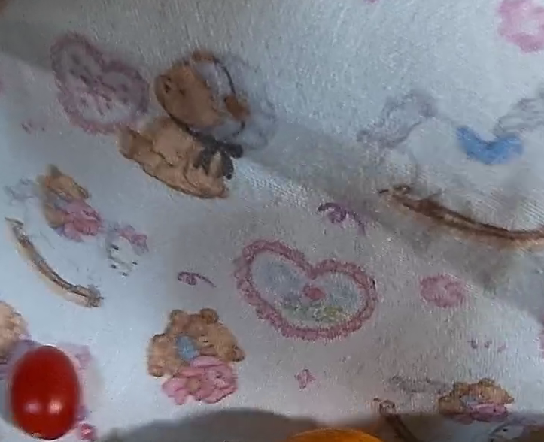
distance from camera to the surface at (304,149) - 4 inches
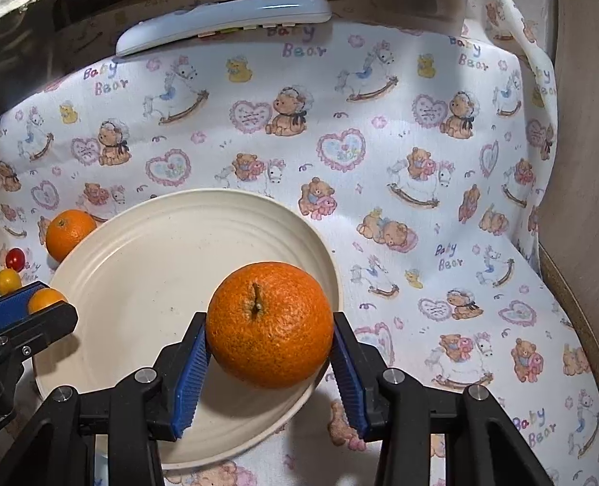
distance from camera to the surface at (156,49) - 6 inches
